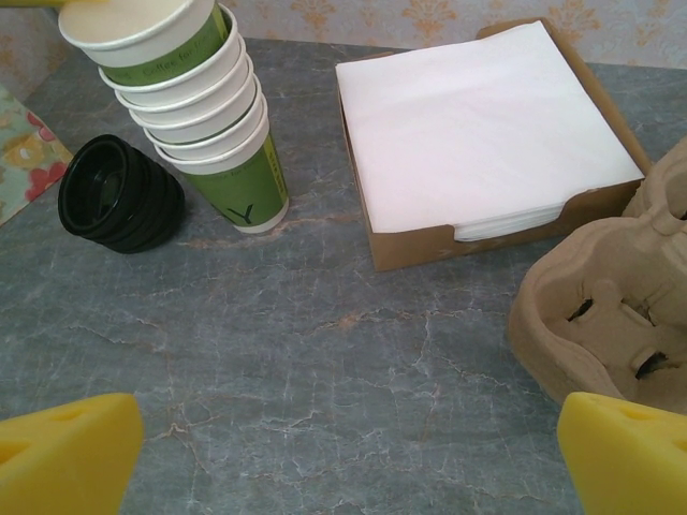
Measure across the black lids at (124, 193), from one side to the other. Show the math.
Actual span ≈ 8.6 cm
Edges: (100, 243), (144, 155)
Apparent span = √((144 − 100)² + (243 − 155)²) = 98 px
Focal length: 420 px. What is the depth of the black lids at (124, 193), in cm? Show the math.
Distance from the camera = focal length × actual span ÷ apparent span = 420 × 8.6 ÷ 98 = 36.9 cm
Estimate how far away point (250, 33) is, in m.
0.568
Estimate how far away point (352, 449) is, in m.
0.283
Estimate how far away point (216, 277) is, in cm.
37.2
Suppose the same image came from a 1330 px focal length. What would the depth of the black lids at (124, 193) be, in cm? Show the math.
Distance from the camera = focal length × actual span ÷ apparent span = 1330 × 8.6 ÷ 98 = 116.7 cm
